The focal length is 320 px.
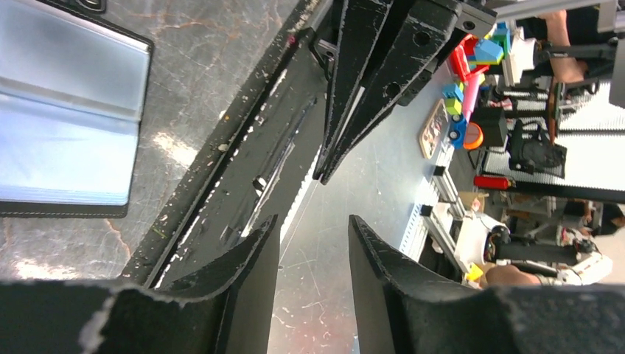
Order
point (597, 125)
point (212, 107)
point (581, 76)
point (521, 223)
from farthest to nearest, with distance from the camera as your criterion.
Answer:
point (521, 223), point (597, 125), point (581, 76), point (212, 107)

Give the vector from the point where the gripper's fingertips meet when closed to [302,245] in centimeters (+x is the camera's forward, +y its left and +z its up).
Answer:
(30.8, 2.0, -7.8)

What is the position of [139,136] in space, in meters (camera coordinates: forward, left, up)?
(0.284, 0.159, 0.038)

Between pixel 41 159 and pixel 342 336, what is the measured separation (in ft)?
1.656

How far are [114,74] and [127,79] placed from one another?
10 mm

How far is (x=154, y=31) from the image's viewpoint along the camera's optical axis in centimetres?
28.3

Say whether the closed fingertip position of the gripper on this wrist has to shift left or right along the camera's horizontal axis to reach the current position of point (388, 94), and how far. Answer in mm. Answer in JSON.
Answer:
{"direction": "right", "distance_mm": 41}

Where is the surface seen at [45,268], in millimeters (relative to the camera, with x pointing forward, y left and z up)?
(242, 209, -69)

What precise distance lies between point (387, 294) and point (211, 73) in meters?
0.321

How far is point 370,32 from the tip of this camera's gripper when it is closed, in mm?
95

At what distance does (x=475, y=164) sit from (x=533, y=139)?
2.091 ft

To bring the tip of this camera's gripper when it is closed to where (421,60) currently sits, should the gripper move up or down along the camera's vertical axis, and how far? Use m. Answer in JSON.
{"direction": "up", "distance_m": 0.077}

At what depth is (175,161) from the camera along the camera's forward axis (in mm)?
310

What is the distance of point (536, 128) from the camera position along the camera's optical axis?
3.365 m

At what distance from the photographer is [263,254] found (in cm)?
9.6

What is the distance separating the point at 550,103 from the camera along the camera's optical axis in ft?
8.825

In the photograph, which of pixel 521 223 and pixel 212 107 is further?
pixel 521 223

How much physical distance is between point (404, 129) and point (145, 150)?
509 mm

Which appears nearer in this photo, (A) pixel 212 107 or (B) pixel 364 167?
(A) pixel 212 107

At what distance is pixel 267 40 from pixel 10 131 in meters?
0.258

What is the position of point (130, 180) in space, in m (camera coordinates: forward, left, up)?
(0.279, 0.164, -0.002)

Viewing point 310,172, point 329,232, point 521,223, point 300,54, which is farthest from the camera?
point 521,223

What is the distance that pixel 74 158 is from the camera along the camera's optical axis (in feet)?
0.793

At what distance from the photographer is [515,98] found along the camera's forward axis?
3.485 m

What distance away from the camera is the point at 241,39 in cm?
35.1

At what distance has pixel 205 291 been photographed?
0.062 meters

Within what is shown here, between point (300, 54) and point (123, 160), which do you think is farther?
point (300, 54)
